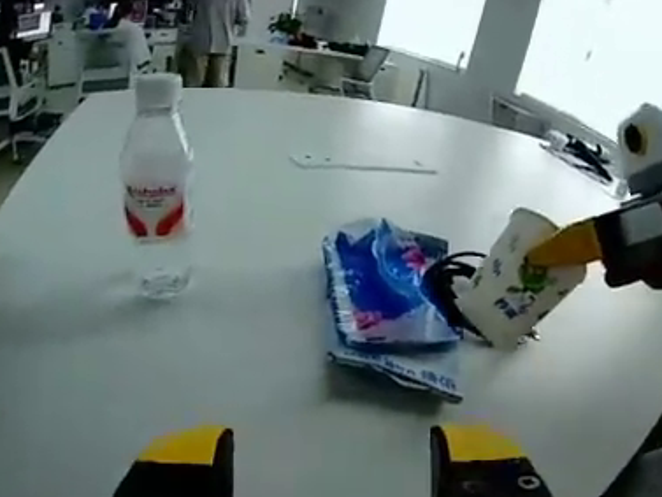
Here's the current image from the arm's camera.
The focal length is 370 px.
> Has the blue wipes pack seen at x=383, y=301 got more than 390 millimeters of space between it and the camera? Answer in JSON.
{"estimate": false}
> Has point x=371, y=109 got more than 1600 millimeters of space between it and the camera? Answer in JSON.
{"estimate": false}
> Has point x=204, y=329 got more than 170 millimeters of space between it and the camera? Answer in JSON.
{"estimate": true}
